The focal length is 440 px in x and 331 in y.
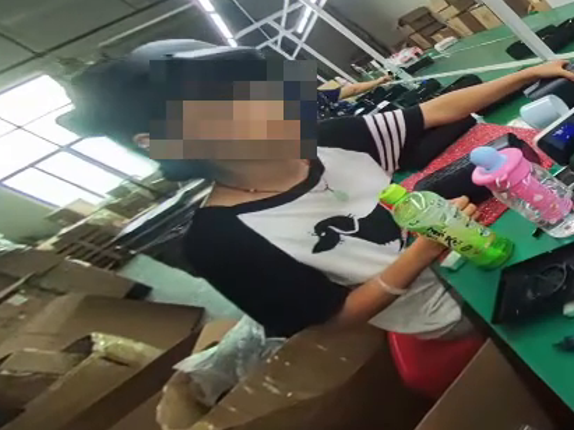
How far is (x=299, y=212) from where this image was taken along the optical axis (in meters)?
0.87

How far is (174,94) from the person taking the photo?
77.9cm

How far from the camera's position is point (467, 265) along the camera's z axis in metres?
0.70

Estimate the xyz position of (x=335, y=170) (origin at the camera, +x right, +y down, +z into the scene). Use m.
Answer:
(0.061, -0.100, 0.950)

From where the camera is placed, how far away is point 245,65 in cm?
80.9

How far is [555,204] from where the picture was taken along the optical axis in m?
0.51

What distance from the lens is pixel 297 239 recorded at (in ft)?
2.84

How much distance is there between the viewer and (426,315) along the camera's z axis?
3.193 ft

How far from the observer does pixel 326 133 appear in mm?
1100

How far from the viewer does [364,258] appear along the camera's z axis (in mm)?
887
